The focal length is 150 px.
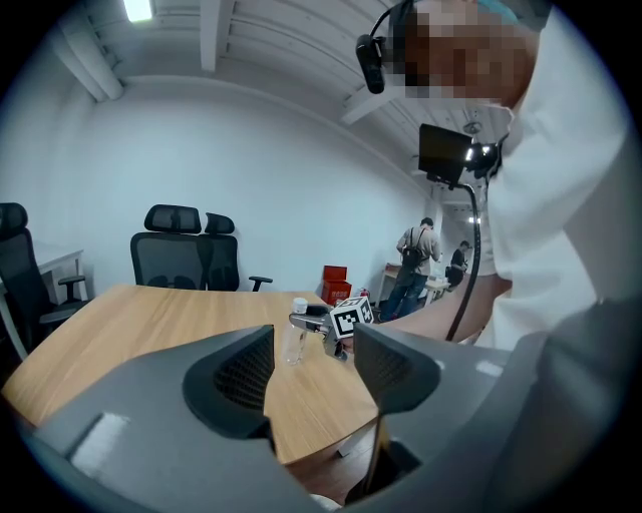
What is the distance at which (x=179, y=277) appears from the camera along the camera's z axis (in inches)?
32.82

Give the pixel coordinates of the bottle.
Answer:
(295, 342)
